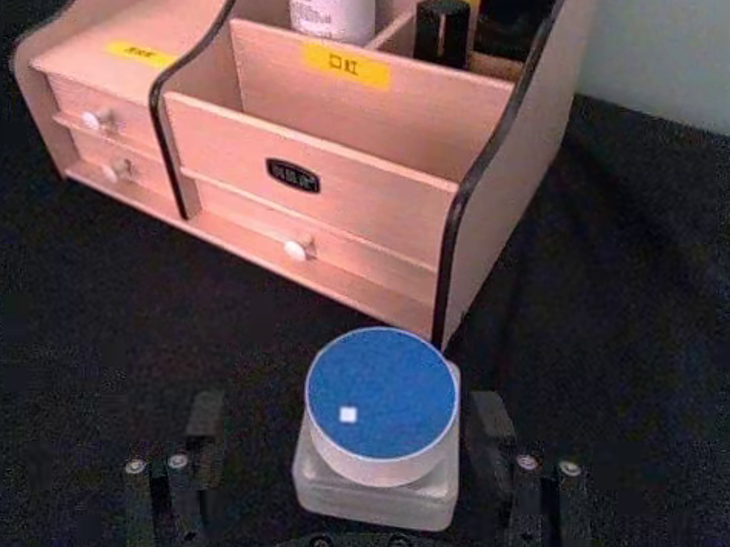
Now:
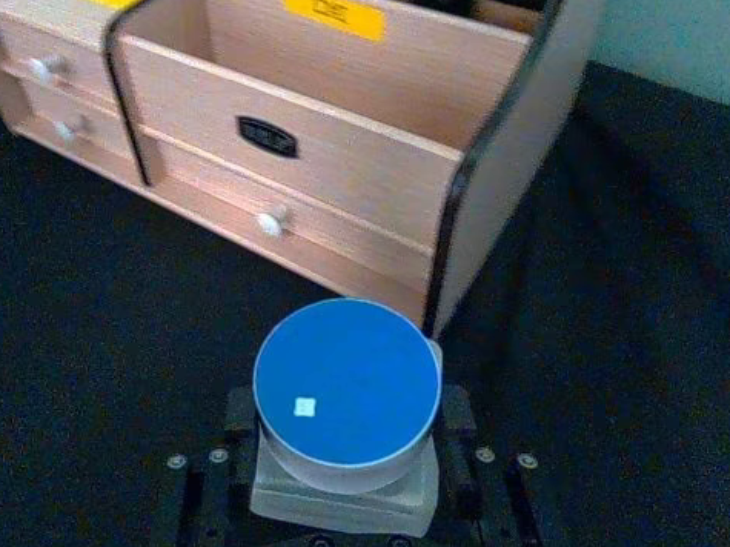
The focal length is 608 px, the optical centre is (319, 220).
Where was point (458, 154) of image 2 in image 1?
[456, 186]
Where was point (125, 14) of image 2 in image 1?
[167, 73]
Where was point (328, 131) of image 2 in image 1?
[345, 170]
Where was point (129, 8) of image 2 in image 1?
[171, 67]
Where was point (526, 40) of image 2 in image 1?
[511, 87]
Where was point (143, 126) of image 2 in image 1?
[183, 168]
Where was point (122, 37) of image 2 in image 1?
[165, 93]
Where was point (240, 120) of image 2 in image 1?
[269, 162]
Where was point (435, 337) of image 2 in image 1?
[445, 346]
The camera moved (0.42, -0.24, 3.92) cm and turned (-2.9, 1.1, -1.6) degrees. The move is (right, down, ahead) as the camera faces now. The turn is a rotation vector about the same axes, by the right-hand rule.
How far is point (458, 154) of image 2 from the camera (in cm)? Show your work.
In image 1: (456, 186)
Lens distortion: small
Without the rotation = (456, 186) rotated by (2.9, -1.1, 1.6) degrees = (446, 159)
Shift in x = 446 − 458 = -12 px
Pixels from centre = 446 − 319 = 127 px
Depth = (focal length × move right − pixels from centre × move ahead) / shift = (608 × 0.42 − 127 × 3.92) / (-12) = (255.36 − 497.84) / (-12) = -242.48 / (-12) = 20.2 cm
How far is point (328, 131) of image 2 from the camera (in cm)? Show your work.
In image 1: (345, 170)
Lens distortion: small
Without the rotation = (345, 170) rotated by (2.9, -1.1, 1.6) degrees = (335, 139)
Shift in y = 139 − 131 = 8 px, too small to triangulate
Depth by eye ≈ 22.2 cm
